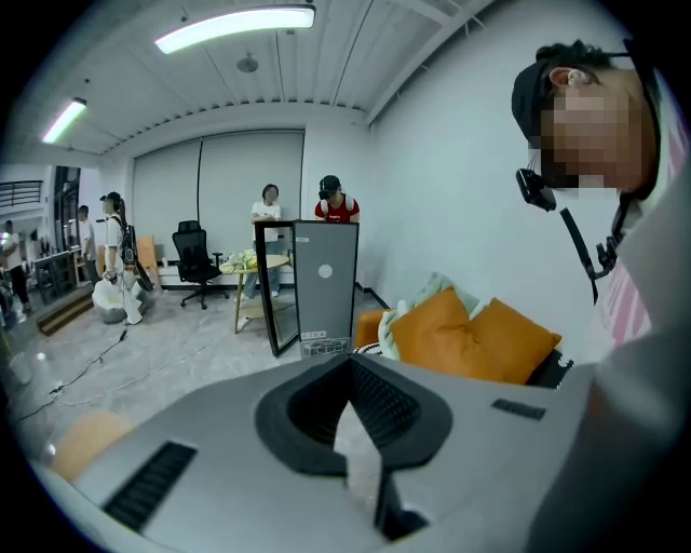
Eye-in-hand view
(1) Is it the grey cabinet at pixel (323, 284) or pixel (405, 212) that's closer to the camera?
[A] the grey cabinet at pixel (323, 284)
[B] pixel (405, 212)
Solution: [A]
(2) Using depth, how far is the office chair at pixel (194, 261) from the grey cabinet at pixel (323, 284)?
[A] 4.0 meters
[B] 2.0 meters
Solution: [B]
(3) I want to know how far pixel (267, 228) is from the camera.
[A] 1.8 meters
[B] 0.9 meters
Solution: [B]
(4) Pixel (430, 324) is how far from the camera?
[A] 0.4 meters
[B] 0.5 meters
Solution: [B]
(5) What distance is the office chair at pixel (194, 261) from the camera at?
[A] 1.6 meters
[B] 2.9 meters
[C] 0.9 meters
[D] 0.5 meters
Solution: [A]
